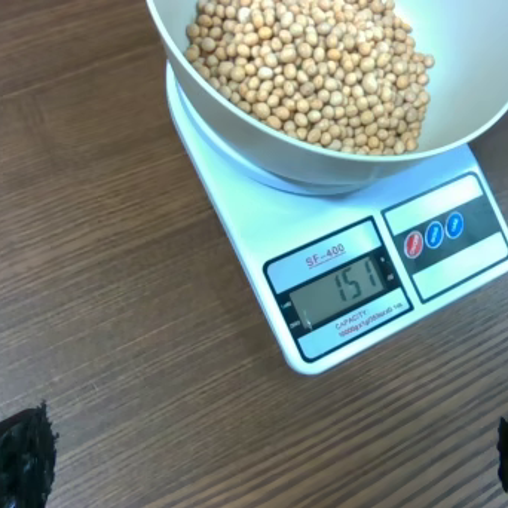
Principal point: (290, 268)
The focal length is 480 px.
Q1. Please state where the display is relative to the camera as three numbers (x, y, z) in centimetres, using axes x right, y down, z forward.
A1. (3.2, 0.8, 25.2)

